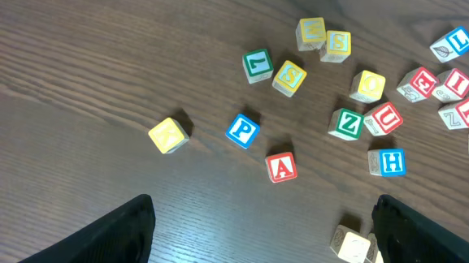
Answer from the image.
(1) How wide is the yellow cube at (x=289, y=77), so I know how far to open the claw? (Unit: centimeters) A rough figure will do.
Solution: 3 centimeters.
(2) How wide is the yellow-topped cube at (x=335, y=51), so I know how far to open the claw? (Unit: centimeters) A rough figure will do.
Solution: 3 centimeters.
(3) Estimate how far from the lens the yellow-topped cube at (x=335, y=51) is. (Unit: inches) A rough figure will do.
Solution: 13 inches.
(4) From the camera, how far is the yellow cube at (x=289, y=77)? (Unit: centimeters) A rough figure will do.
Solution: 31 centimeters.
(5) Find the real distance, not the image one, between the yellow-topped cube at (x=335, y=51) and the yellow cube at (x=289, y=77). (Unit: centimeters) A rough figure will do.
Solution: 7 centimeters.
